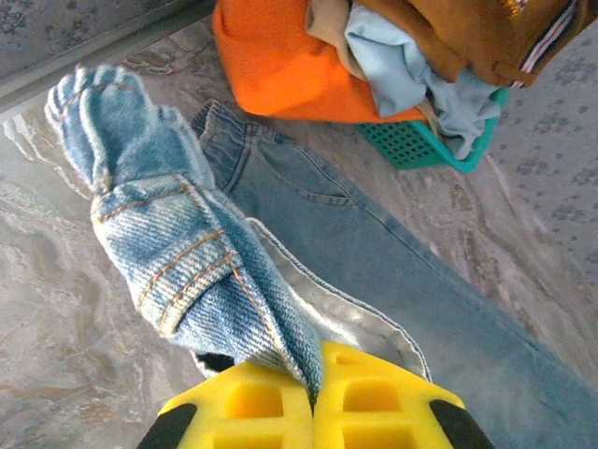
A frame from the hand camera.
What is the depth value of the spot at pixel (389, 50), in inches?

around 13.9 inches

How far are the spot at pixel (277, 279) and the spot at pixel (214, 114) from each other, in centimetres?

around 35.2 centimetres

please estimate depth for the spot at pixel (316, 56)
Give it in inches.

around 14.3 inches

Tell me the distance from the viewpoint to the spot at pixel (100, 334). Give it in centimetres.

around 31.2 centimetres

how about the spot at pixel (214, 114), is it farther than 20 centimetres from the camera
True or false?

true

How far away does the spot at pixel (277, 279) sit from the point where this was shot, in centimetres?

around 8.0 centimetres

